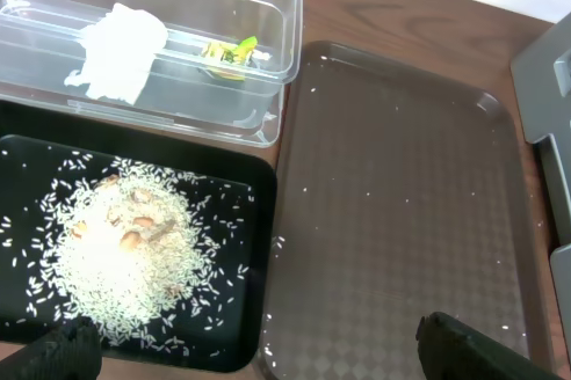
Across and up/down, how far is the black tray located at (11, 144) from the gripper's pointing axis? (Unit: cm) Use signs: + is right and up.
-22.6, -3.1
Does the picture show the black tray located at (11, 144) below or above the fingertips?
above
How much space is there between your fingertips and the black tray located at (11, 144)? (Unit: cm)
34.6
